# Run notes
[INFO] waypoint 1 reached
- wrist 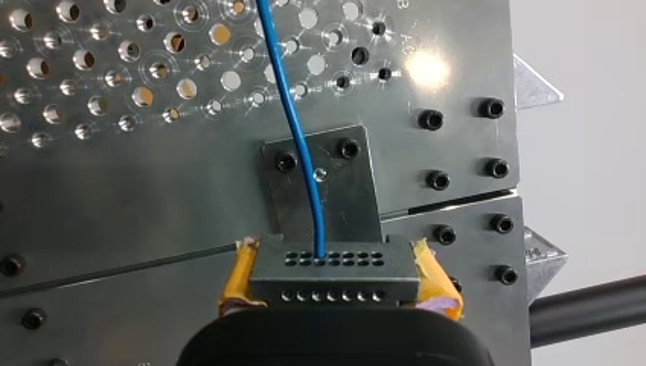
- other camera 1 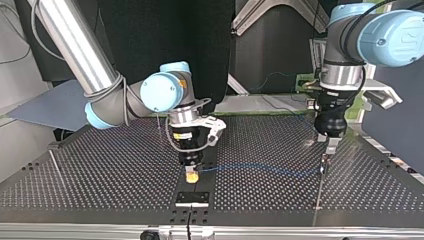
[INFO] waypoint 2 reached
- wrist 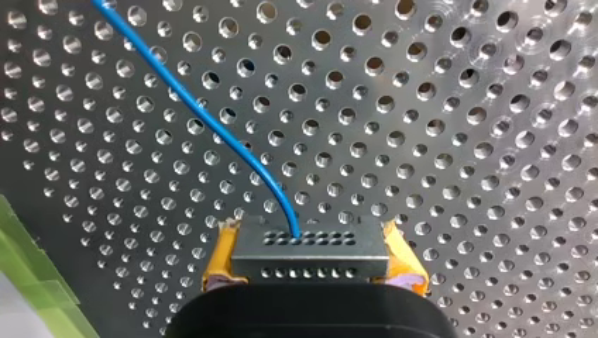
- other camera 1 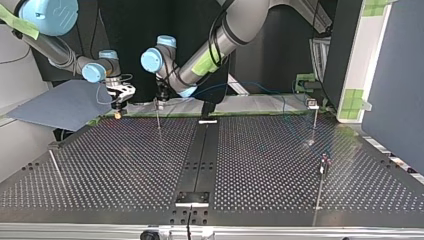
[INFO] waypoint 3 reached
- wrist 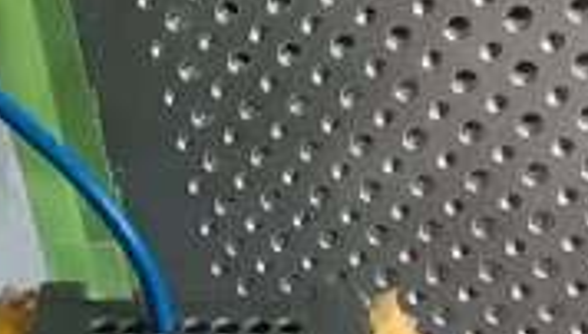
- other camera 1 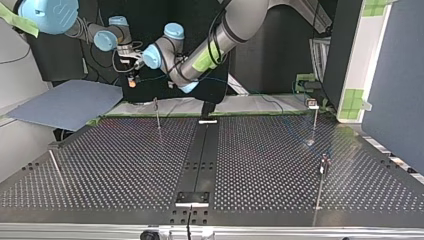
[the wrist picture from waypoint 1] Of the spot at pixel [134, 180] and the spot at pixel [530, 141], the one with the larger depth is the spot at pixel [530, 141].
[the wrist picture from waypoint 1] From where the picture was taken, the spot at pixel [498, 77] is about 21.9 cm away.
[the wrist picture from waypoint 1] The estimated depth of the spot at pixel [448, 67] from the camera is 21.5 cm.
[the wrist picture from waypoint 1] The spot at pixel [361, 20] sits 20.6 cm from the camera.
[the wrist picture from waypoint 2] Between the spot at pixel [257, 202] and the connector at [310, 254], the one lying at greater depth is the spot at pixel [257, 202].
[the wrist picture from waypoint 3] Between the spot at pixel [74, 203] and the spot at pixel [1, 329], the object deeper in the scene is the spot at pixel [74, 203].
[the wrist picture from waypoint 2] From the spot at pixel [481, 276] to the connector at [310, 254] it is 19.4 cm.
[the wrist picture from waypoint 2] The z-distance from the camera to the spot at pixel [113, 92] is 22.7 cm.
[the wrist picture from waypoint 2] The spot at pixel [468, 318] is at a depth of 27.9 cm.
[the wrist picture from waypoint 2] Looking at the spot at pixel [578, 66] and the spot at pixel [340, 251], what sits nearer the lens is the spot at pixel [340, 251].
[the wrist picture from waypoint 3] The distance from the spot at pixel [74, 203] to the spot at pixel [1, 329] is 31.1 cm.
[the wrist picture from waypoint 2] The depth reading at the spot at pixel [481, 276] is 26.1 cm.
